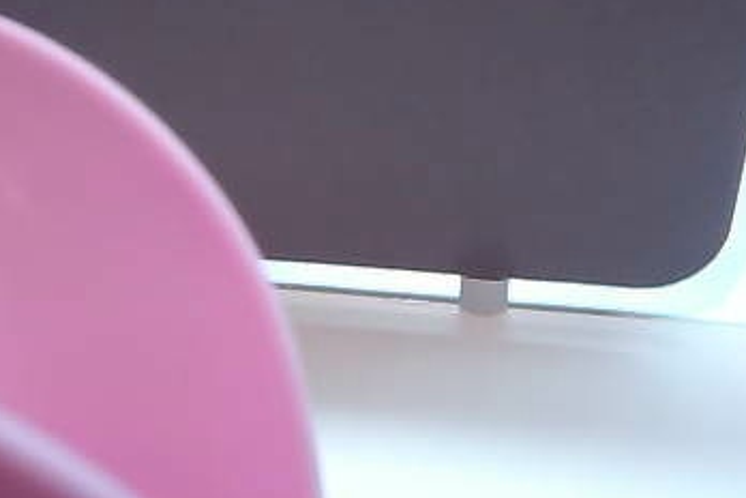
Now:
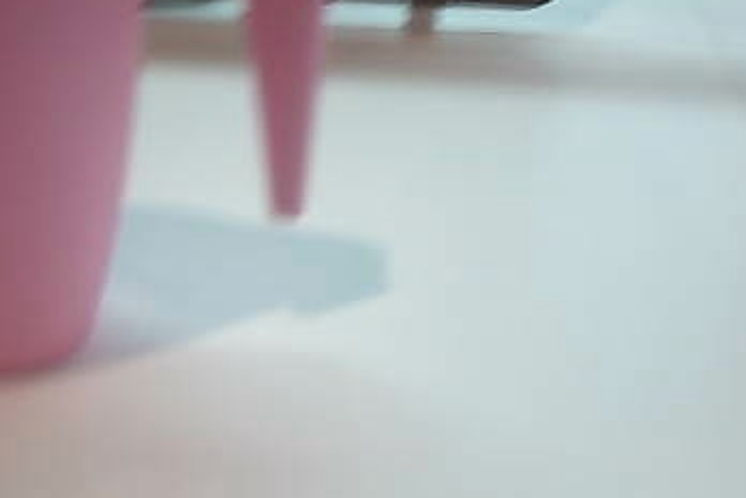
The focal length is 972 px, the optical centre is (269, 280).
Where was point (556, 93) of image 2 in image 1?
[718, 474]
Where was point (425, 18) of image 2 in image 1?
[486, 298]
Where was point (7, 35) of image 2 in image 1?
out of view
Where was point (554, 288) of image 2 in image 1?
out of view
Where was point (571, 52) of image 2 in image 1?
[724, 361]
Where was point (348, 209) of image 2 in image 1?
out of view
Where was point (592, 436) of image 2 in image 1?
out of view
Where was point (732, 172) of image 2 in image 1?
out of view
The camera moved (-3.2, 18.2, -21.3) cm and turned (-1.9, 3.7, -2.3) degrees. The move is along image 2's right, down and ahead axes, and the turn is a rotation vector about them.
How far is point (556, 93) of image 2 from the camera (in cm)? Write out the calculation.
Match in image 1: (718, 474)
Lens distortion: small
With the camera's turn undone = (718, 474) rotated by (1.9, -3.7, 2.3) degrees = (634, 452)
Shift in y = 452 - 93 = 359 px
Pixels from centre = 452 - 280 = 172 px
Depth = (focal length * move down - pixels from centre * move ahead) / shift = (972 * 18.2 - 172 * (-21.3)) / 359 = (17690.4 - (-3663.6)) / 359 = 21354 / 359 = 59.5 cm
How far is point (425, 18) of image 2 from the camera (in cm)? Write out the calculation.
Match in image 1: (486, 298)
Lens distortion: small
With the camera's turn undone = (486, 298) rotated by (1.9, -3.7, 2.3) degrees = (421, 273)
Shift in y = 273 - 18 = 255 px
Pixels from centre = 273 - 280 = -7 px
Depth = (focal length * move down - pixels from centre * move ahead) / shift = (972 * 18.2 - (-7) * (-21.3)) / 255 = (17690.4 - 149.1) / 255 = 17541.3 / 255 = 68.8 cm
